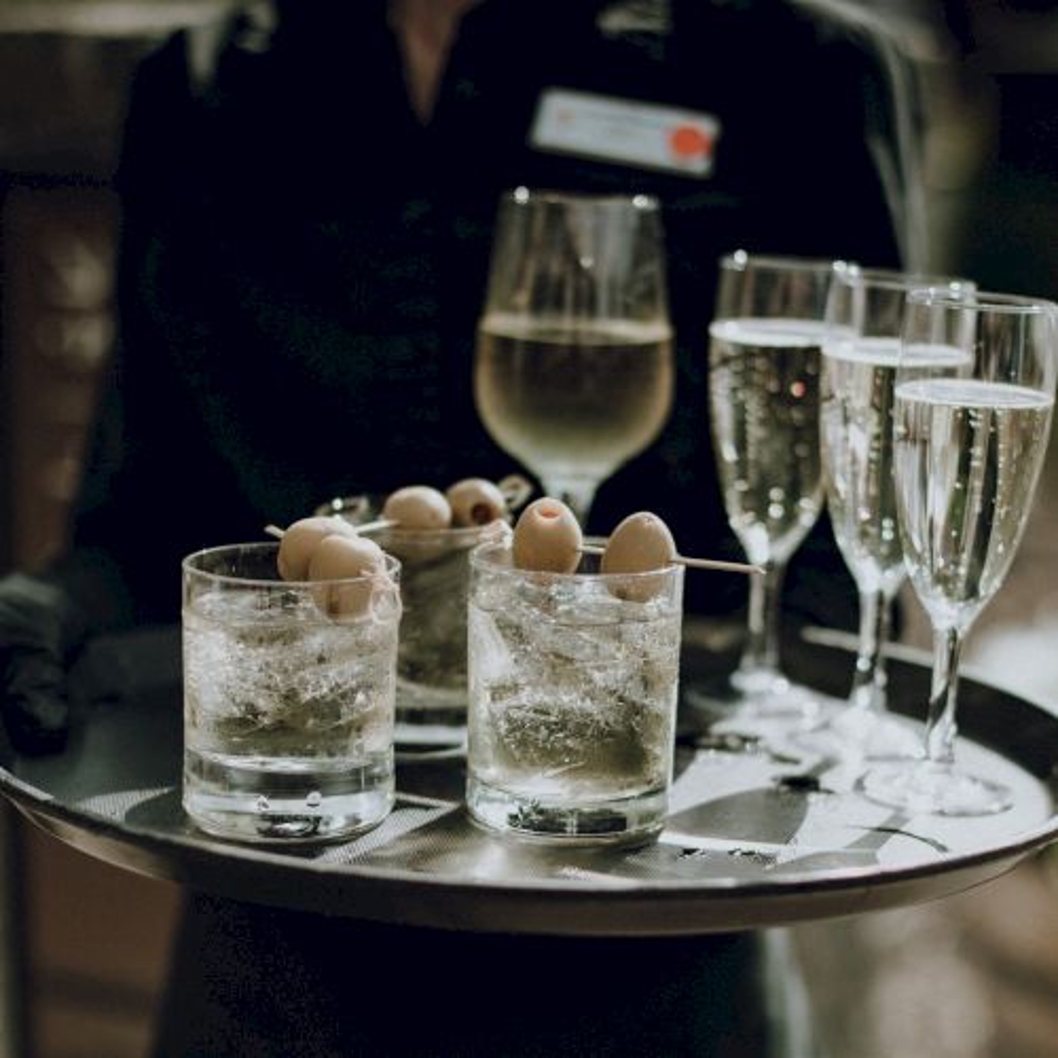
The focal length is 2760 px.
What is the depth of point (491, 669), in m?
0.894
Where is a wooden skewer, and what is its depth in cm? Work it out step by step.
Pixel: (695, 561)
Endpoints: (580, 546), (762, 570)
Apparent size = sqrt((762 - 580)^2 + (570 - 546)^2) = 184 px
Real size ≈ 6.1 cm
Distance = focal length * real size / apparent size = 2760 * 6.1 / 184 = 91.5 cm
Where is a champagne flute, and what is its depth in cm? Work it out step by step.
Pixel: (864, 489)
Endpoints: (860, 756), (868, 269)
Apparent size = sqrt((868 - 860)^2 + (756 - 269)^2) = 487 px
Real size ≈ 18.1 cm
Distance = focal length * real size / apparent size = 2760 * 18.1 / 487 = 102.6 cm
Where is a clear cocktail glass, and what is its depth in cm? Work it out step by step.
Pixel: (286, 699)
Endpoints: (274, 544), (299, 841)
Apparent size = sqrt((299 - 274)^2 + (841 - 544)^2) = 298 px
Real size ≈ 9.5 cm
Distance = focal length * real size / apparent size = 2760 * 9.5 / 298 = 88.0 cm
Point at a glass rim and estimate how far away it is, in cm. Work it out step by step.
Pixel: (261, 580)
Endpoints: (180, 563), (398, 572)
Apparent size = sqrt((398 - 180)^2 + (572 - 563)^2) = 218 px
Real size ≈ 7.2 cm
Distance = focal length * real size / apparent size = 2760 * 7.2 / 218 = 91.2 cm
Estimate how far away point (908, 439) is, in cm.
93.9
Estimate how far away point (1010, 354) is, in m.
0.934
